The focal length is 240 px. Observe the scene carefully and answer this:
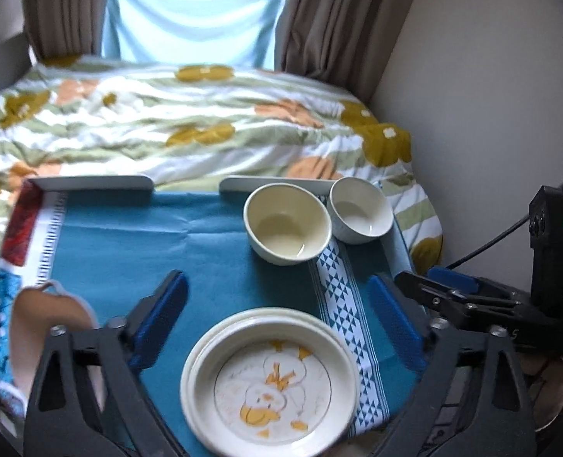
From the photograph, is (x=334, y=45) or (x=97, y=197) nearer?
(x=97, y=197)

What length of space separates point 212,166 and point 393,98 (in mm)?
1110

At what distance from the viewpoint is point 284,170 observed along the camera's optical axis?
2.389 ft

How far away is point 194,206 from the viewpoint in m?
0.356

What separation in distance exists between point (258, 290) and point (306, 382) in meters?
0.141

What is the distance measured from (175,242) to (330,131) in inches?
30.20

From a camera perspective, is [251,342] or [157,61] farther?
[157,61]

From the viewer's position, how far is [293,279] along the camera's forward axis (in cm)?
34.2

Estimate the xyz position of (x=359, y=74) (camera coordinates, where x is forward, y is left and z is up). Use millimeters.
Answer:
(1161, -479, 920)

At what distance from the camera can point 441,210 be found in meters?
0.893

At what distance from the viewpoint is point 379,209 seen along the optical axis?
398 millimetres

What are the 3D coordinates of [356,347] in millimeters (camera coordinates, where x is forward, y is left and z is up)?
(305, -109, -176)

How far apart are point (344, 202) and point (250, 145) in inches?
15.79

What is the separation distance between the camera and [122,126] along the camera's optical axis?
0.643 meters

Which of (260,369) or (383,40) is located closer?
(260,369)

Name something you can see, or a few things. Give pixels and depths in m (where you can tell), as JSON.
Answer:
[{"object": "table", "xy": [125, 243], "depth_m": 0.294}, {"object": "pink dish", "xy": [31, 333]}, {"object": "larger bowl", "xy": [288, 223], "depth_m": 0.359}, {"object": "smaller bowl", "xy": [359, 210], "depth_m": 0.412}]

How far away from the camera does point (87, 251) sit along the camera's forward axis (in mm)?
267

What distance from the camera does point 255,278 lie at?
0.327 metres
